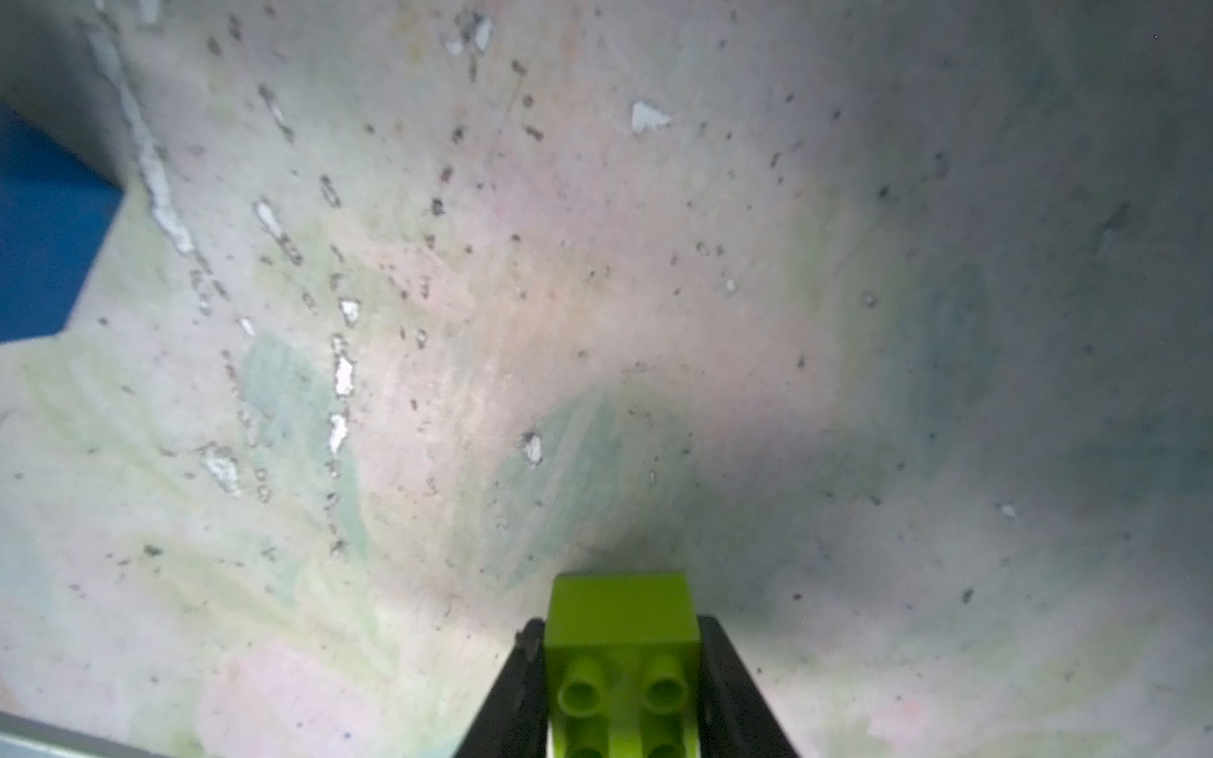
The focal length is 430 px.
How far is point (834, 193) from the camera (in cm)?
7.9
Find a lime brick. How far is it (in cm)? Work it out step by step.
Pixel: (623, 604)
Edge pixels: (546, 665), (699, 665)
Size in pixels = 699 - 546 = 153 px
Physical size: about 2.9 cm
Depth = focal length * physical size / size in pixels = 430 * 2.9 / 153 = 8.2 cm
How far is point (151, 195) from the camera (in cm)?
7.7
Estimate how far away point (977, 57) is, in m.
0.073
